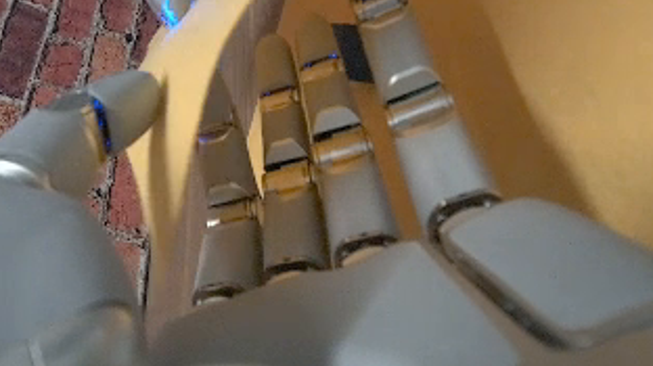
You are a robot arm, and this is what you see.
Work out how far the point at (68, 32) is from the camera's viewpoint. In cm, please. Number only.
71.4
Next, the distance between the point at (478, 30) and the point at (515, 55). In cm, please. Number only.
1.4
Along the viewing direction, how far away is the point at (455, 3)? In cm, please. Number only.
16.3
Kindly provide the distance between the point at (68, 32) and the point at (338, 362). In cm, please. Number only.
83.1
Please determine whether the point at (181, 293) is closer to the camera than the point at (478, 30). (yes/no)
No
Is it more than 41 cm from the camera to the point at (507, 147)? (yes/no)
No
What's the distance to the point at (515, 55) from the camera position? In cm, please. Number only.
16.6
